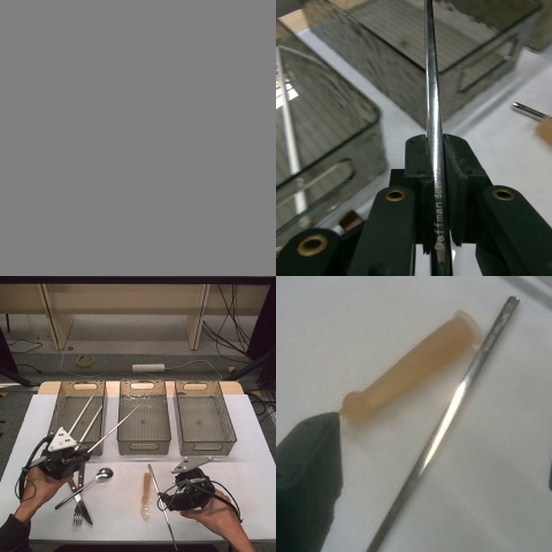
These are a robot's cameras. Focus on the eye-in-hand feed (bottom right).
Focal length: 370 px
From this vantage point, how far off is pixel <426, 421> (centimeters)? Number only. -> 18.7
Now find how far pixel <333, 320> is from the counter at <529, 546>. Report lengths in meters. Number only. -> 0.158
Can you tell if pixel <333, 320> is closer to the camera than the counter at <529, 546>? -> no
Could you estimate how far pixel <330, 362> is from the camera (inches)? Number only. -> 8.0
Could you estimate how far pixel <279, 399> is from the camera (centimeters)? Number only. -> 19.6
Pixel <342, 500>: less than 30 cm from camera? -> yes
